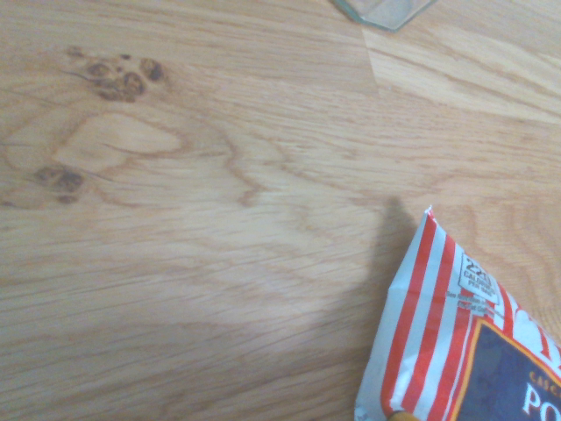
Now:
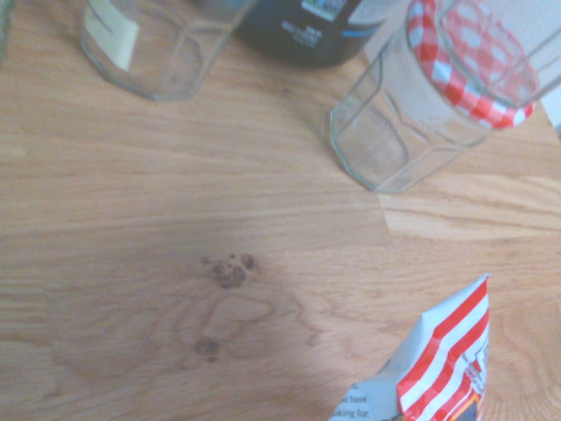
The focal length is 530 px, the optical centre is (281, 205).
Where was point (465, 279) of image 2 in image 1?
[469, 157]
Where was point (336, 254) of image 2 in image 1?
[294, 91]
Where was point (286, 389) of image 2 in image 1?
[199, 262]
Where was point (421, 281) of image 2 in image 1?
[412, 150]
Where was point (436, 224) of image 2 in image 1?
[437, 83]
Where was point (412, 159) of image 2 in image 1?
out of view
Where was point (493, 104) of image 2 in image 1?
out of view
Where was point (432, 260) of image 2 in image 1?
[428, 125]
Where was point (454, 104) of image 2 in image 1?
out of view
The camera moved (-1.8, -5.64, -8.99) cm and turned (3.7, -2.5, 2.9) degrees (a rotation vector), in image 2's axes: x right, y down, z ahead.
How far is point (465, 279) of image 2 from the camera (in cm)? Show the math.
In image 1: (469, 157)
Lens distortion: small
Without the rotation = (469, 157) rotated by (-3.7, 2.5, -2.9) degrees = (493, 181)
Disparity in y = 181 - 279 = -98 px
Pixels from centre = 181 - 205 = -24 px
Depth = (focal length * move down - pixels from centre * move ahead) / disparity = (530 * (-5.64) - (-24) * (-8.99)) / (-98) = (-2989.2 - 215.76) / (-98) = -3204.96 / (-98) = 32.7 cm
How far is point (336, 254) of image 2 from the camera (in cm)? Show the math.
In image 1: (294, 91)
Lens distortion: small
Without the rotation = (294, 91) rotated by (-3.7, 2.5, -2.9) degrees = (312, 125)
Disparity in y = 125 - 254 = -129 px
Pixels from centre = 125 - 205 = -80 px
Depth = (focal length * move down - pixels from centre * move ahead) / disparity = (530 * (-5.64) - (-80) * (-8.99)) / (-129) = (-2989.2 - 719.2) / (-129) = -3708.4 / (-129) = 28.7 cm
